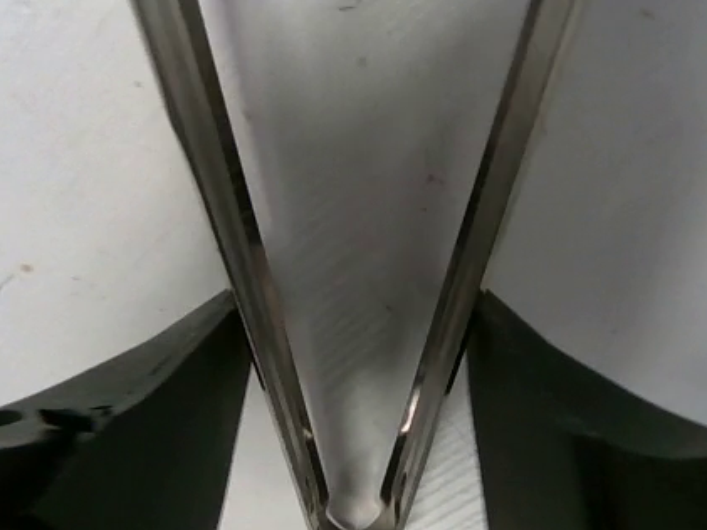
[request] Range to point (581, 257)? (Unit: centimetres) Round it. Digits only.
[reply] 14
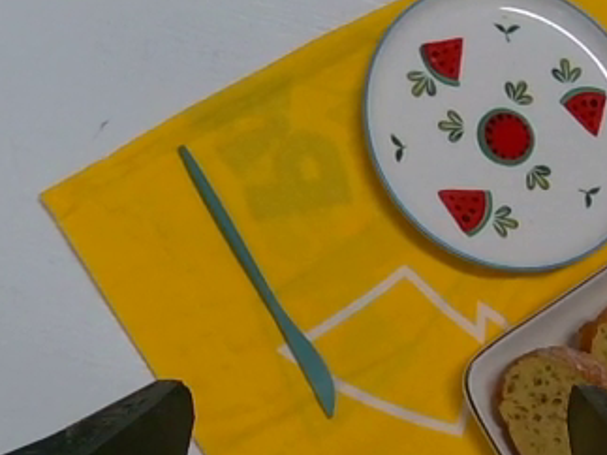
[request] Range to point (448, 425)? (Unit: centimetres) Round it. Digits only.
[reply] 45
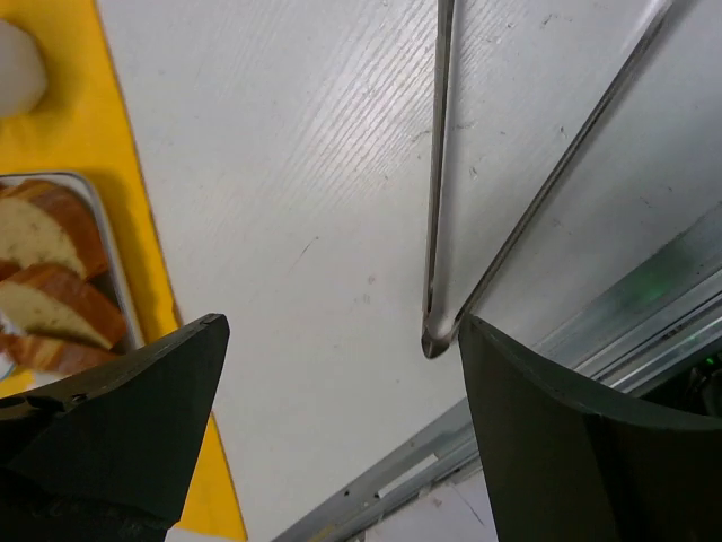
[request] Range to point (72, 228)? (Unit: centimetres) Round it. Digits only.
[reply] 34
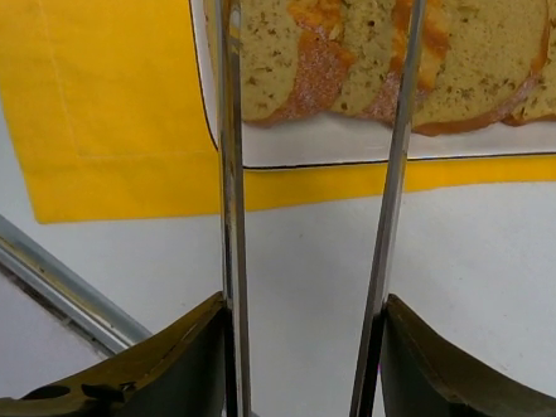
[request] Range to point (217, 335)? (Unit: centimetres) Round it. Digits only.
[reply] 13
